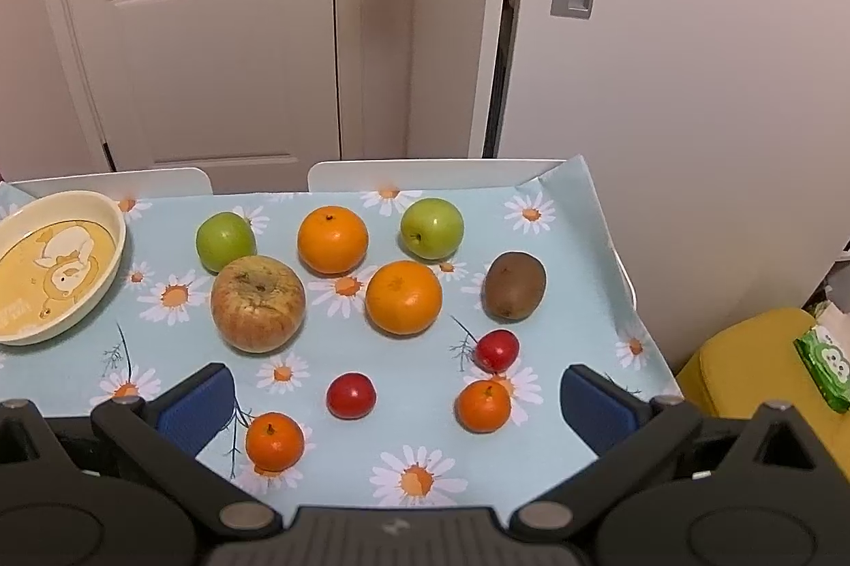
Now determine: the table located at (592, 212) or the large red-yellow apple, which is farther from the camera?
The table

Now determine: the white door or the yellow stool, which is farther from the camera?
The white door

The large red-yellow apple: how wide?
70 millimetres

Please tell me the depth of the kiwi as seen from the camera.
393 millimetres

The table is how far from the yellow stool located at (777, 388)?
625 millimetres

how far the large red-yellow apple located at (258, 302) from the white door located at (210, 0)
1115 millimetres

